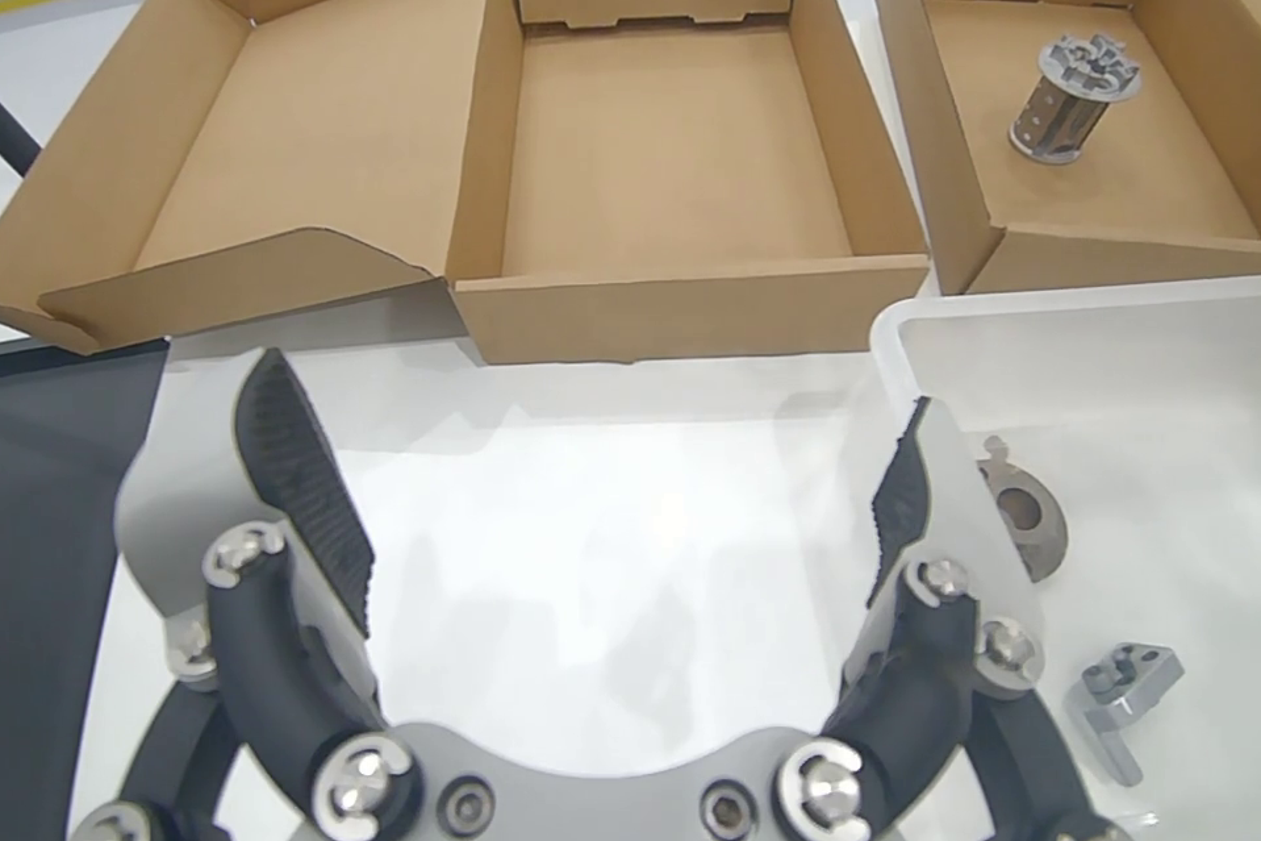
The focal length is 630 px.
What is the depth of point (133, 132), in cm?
37.5
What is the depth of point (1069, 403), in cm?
28.0
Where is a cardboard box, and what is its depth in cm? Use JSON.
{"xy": [626, 134], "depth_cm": 40.4}
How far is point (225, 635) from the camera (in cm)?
7.6
